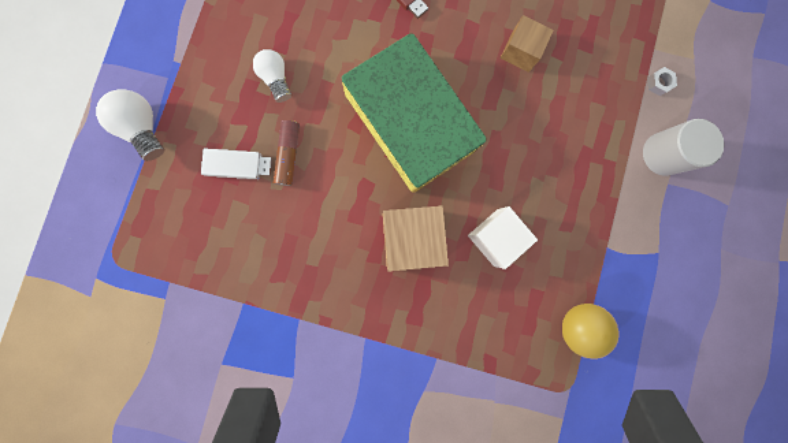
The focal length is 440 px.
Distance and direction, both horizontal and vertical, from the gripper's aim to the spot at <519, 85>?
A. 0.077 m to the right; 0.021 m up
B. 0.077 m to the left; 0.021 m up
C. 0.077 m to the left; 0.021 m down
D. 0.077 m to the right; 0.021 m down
A. 0.077 m to the right; 0.021 m up
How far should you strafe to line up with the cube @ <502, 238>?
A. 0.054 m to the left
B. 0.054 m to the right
B. 0.054 m to the right
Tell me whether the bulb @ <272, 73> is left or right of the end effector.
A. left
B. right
A. left
